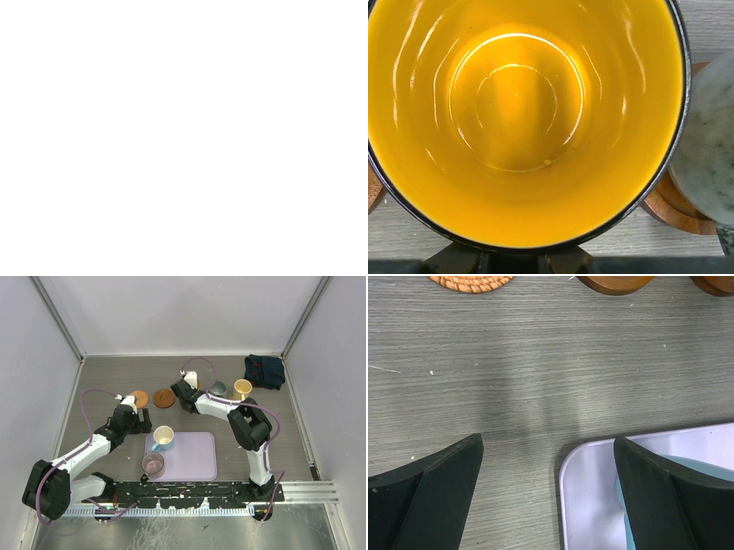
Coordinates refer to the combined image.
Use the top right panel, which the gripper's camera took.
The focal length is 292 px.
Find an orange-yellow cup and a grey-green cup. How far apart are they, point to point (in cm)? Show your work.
Orange-yellow cup: at (520, 116), depth ≈ 13.8 cm
Grey-green cup: at (723, 160), depth ≈ 11.9 cm
Difference across the image ≈ 8.7 cm
Depth difference = 13.8 − 11.9 = 1.9 cm
Total distance = √(difference across the image² + depth difference²) = √(8.7² + 1.9²) = 8.9 cm
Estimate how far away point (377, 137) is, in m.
0.089
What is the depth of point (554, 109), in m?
0.136
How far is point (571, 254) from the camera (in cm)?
8.4
